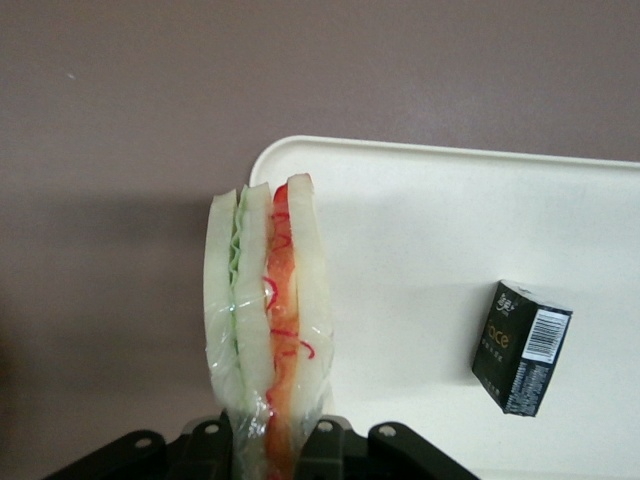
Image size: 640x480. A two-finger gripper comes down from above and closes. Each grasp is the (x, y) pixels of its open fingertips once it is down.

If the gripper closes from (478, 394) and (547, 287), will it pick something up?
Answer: Yes

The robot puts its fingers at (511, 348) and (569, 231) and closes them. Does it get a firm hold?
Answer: No

